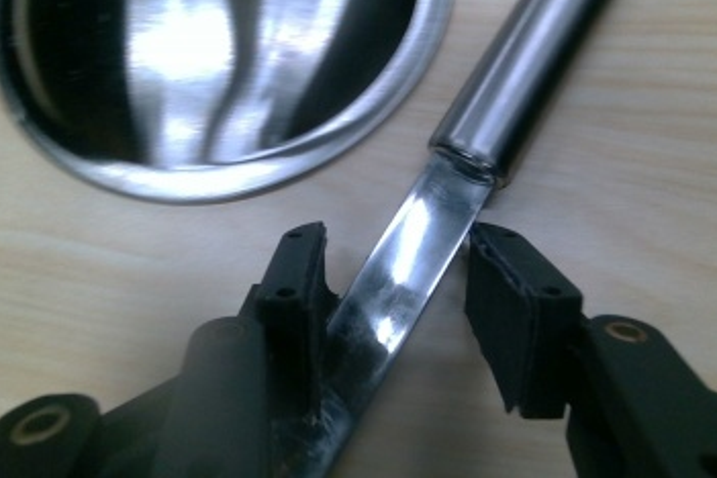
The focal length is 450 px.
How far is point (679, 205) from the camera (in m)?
0.11
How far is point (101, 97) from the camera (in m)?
0.13
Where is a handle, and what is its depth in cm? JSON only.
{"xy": [485, 127], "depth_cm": 11.0}
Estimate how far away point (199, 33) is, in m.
0.13
